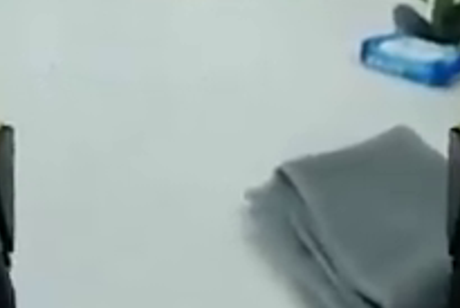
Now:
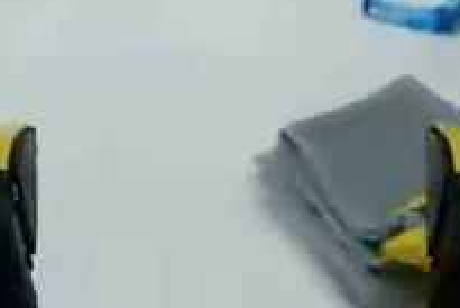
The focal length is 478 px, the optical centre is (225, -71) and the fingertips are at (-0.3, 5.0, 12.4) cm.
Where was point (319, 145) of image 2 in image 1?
[315, 184]
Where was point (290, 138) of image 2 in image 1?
[286, 175]
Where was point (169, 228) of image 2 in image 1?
[156, 252]
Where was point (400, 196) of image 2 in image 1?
[389, 247]
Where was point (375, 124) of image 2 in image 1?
[371, 170]
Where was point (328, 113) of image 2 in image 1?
[324, 154]
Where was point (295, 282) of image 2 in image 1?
out of view
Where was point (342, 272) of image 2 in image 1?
out of view
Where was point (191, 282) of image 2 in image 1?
[177, 307]
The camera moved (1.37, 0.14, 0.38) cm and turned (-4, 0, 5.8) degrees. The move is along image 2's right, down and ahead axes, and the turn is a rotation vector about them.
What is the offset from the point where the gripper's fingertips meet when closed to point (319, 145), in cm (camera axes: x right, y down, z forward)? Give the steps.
In image 1: (315, 184)
Lens distortion: too large to triangulate
Depth ≈ 31.2 cm
Right of the camera ≈ 6.7 cm
Down from the camera ≈ 15.4 cm
From the fingertips = (right, down, depth) − fingertips = (6.7, 15.4, 31.2) − (-0.3, 5.0, 12.4) = (7.0, 10.4, 18.8) cm
Would the fingertips close on that exact spot? no
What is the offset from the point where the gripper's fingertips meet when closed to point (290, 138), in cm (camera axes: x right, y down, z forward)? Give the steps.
In image 1: (286, 175)
Lens distortion: too large to triangulate
Depth ≈ 32.1 cm
Right of the camera ≈ 4.7 cm
Down from the camera ≈ 15.1 cm
From the fingertips = (right, down, depth) − fingertips = (4.7, 15.1, 32.1) − (-0.3, 5.0, 12.4) = (5.0, 10.1, 19.7) cm
Would the fingertips close on that exact spot? no
